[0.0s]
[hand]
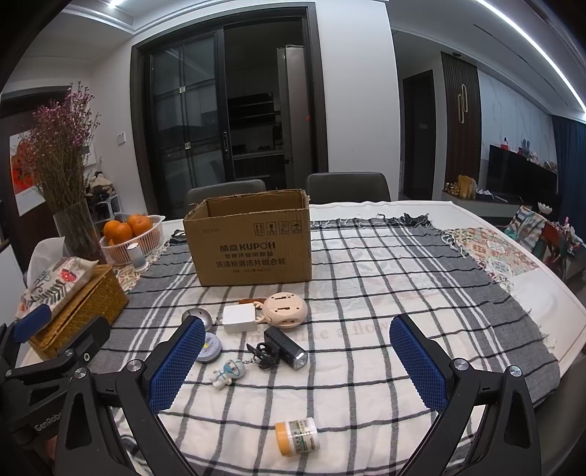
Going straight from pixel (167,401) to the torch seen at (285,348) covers 22.2 centimetres.
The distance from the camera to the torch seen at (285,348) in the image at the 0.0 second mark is 27.3 centimetres.
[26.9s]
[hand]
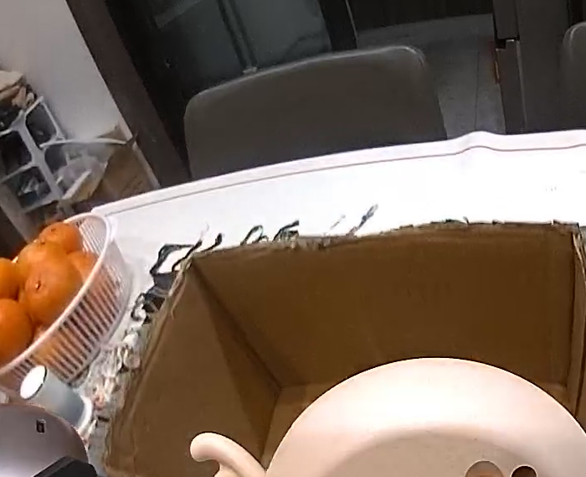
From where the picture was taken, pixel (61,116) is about 181.9 centimetres away.
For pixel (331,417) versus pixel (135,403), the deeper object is pixel (135,403).
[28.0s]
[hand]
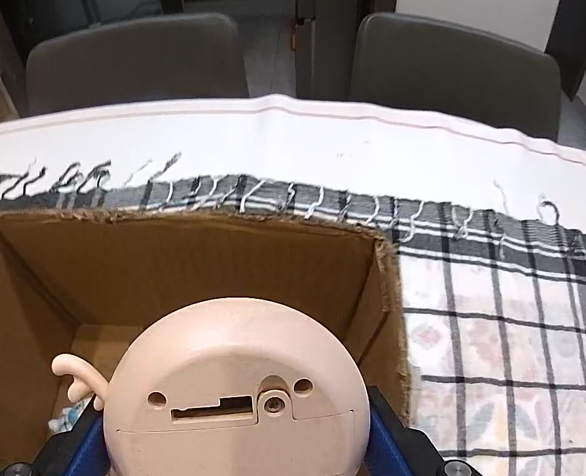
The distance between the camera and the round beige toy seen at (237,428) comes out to 8.0 centimetres.
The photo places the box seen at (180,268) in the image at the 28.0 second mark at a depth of 21.1 centimetres.
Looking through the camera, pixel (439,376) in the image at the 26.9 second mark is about 8.3 centimetres away.
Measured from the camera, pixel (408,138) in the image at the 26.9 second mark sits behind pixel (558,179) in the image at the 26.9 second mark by 15.3 centimetres.
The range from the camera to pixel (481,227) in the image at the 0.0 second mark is 61.6 centimetres.
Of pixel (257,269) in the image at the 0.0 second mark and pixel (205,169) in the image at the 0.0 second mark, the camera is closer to pixel (257,269) in the image at the 0.0 second mark.
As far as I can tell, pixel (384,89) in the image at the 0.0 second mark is 127.7 centimetres from the camera.
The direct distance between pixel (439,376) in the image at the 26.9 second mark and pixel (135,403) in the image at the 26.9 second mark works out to 21.4 centimetres.
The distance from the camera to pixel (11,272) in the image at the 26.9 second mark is 61.9 centimetres.
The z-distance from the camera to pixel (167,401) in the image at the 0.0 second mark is 6.5 centimetres.
